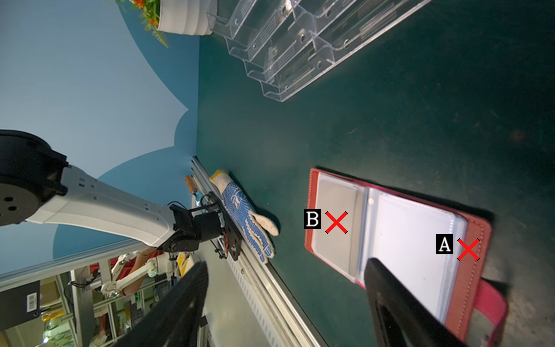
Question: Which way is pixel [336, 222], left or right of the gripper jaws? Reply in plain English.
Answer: Right for pixel [336, 222].

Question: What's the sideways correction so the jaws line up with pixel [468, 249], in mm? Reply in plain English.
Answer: About 127 mm to the right.

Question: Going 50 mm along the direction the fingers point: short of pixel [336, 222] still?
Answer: yes

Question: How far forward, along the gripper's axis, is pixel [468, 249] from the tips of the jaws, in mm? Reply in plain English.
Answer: 35 mm forward.

